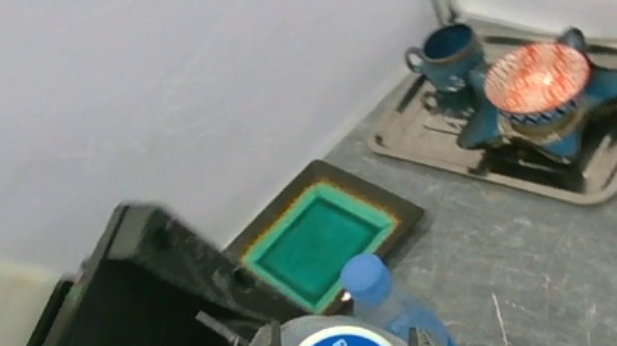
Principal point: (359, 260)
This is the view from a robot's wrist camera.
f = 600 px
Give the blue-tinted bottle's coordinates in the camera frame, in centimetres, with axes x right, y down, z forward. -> (1.8, 3.3, 43.0)
